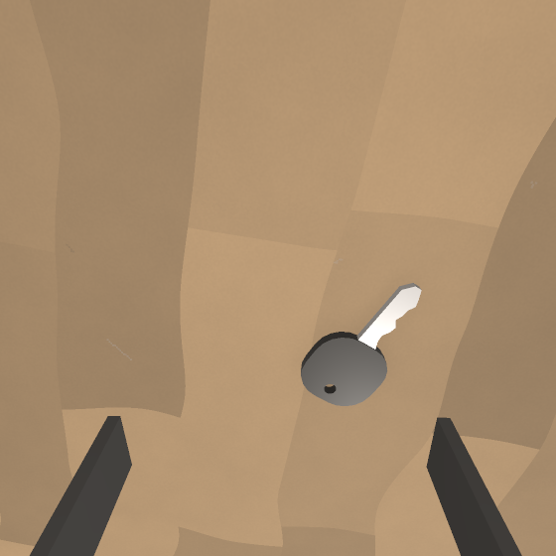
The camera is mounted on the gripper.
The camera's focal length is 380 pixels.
Operator: Determine whether the spot at (187, 31) or the spot at (48, 405) is closer to the camera.
Robot: spot at (187, 31)
Operator: Determine whether the spot at (410, 550) or the spot at (158, 277) is closer to the camera.
Robot: spot at (158, 277)
Operator: Determine whether the spot at (278, 40) or the spot at (238, 338) is closer to the camera.
Robot: spot at (278, 40)
Operator: The key seen at (354, 354) is how far from the camera (inches)?
Robot: 4.7
Operator: Depth estimate for the spot at (542, 216), please. (Unit: inches)
Robot: 4.1
Operator: If you measured straight from the key seen at (354, 354) to the spot at (158, 277) with a ruler, what would you get (inches)?
Robot: 2.5
Operator: The spot at (238, 338) is how far from the spot at (187, 31) (inches)?
Robot: 3.3
